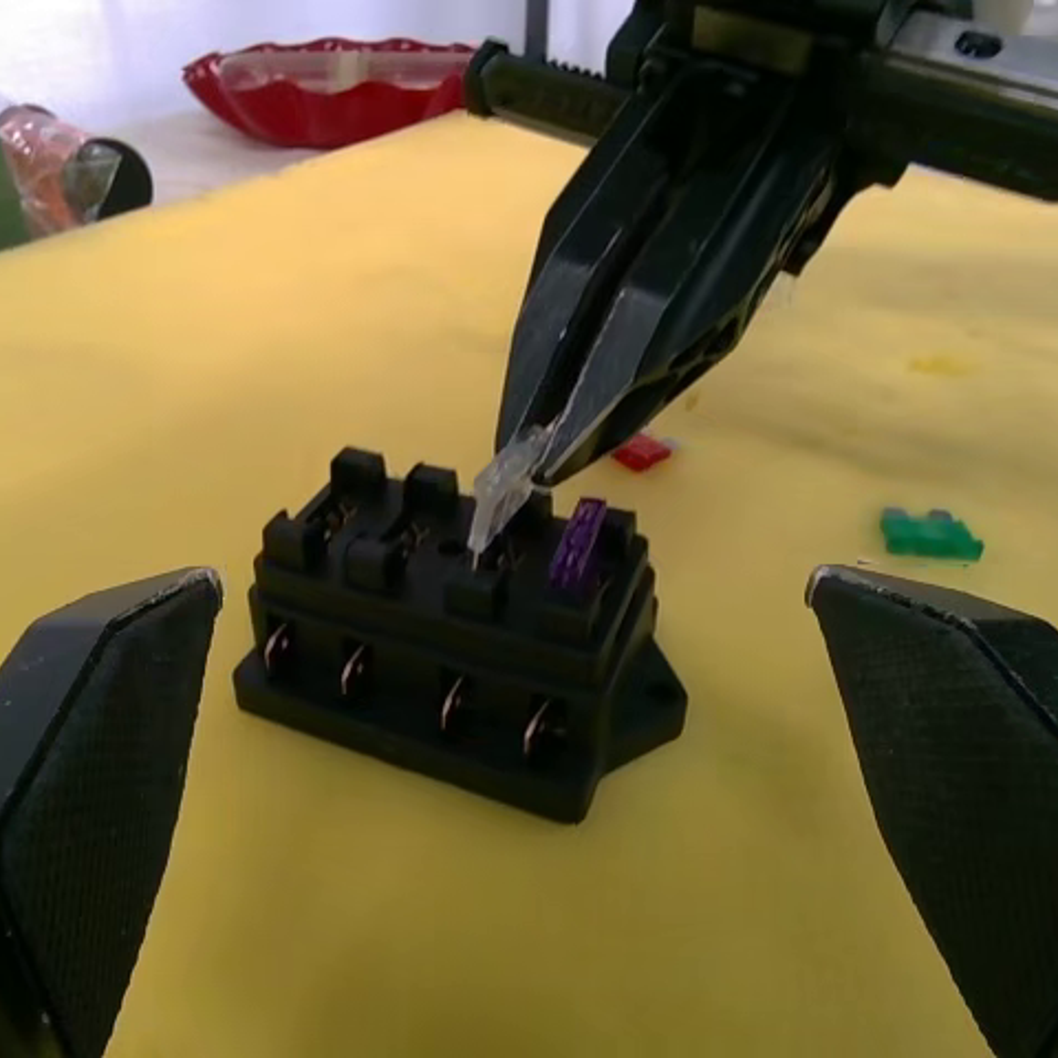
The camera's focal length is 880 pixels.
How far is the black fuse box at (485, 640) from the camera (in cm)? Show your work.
Actual span ≈ 7.5 cm
Endpoints: (252, 588), (680, 685)
Span in pixels = √((680 - 252)² + (685 - 588)²) = 439 px
Depth = focal length · actual span / span in pixels = 880 · 7.5 / 439 = 15.0 cm
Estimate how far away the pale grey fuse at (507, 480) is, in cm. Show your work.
Actual span ≈ 2.2 cm
Endpoints: (472, 525), (559, 416)
Span in pixels = √((559 - 472)² + (525 - 416)²) = 139 px
Depth = focal length · actual span / span in pixels = 880 · 2.2 / 139 = 13.9 cm
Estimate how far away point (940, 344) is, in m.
0.273
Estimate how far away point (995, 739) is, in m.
0.070
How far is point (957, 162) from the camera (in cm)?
13.8
